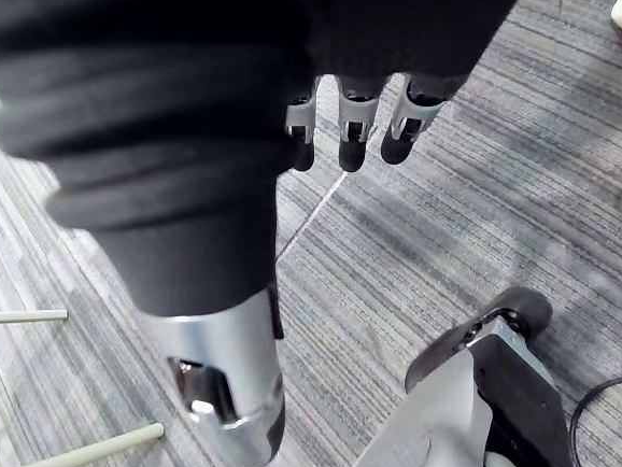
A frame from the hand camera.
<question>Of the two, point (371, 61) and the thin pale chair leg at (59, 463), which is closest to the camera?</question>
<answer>Point (371, 61).</answer>
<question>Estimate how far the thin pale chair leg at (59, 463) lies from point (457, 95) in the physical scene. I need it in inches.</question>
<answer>27.8 in.</answer>
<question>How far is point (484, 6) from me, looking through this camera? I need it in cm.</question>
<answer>6.5 cm.</answer>
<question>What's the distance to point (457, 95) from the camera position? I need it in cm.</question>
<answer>45.2 cm.</answer>
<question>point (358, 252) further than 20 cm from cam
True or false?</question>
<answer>True.</answer>
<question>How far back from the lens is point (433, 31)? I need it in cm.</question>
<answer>7.1 cm.</answer>
